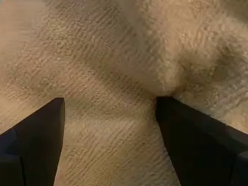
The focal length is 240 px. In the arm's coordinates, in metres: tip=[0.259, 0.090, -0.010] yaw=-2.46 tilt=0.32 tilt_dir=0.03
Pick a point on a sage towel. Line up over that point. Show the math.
Sage towel: at (95, 30)
Spot straight below the gripper: (113, 107)
Error right in the image ≈ -0.006 m
Error up in the image ≈ 0.035 m
Image right, in the arm's axes = (cos(yaw), sin(yaw)) = (cos(-2.46), sin(-2.46)) = (-0.777, -0.630)
Image up, in the arm's axes = (-sin(yaw), cos(yaw)) = (0.630, -0.777)
Move = error right × image right + error up × image up = -0.006 × (-0.777, -0.630) + 0.035 × (0.630, -0.777) = (0.027, -0.023) m
Target = tip + move = (0.259, 0.090) + (0.027, -0.023) = (0.286, 0.067) m
Length of the move = √(0.027² + (-0.023)²) = 0.035 m
Already lined up (within 0.02 m)? 0.035 ≥ 0.02, so no
